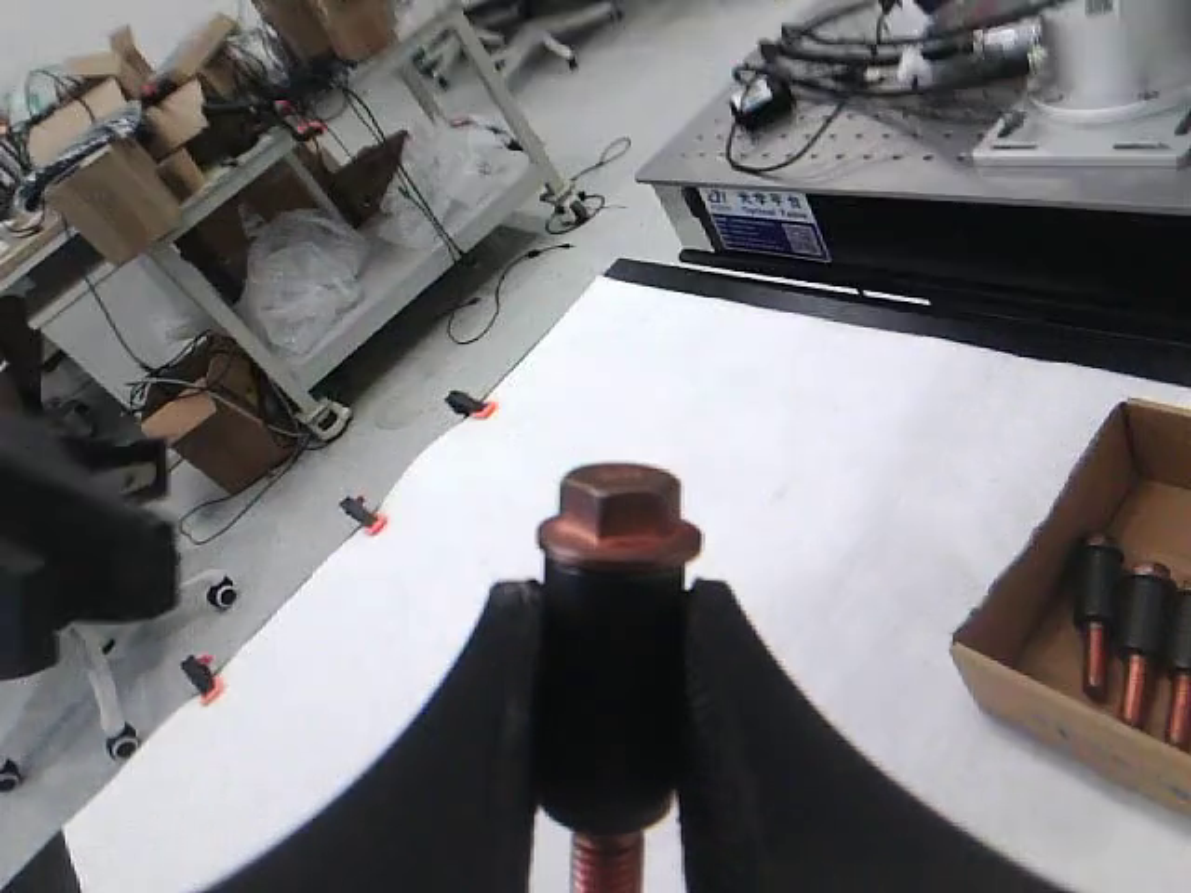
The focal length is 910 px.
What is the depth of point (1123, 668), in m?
0.372
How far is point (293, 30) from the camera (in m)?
2.318
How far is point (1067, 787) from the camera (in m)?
0.352
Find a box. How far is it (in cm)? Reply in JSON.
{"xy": [114, 199], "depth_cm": 193.4}
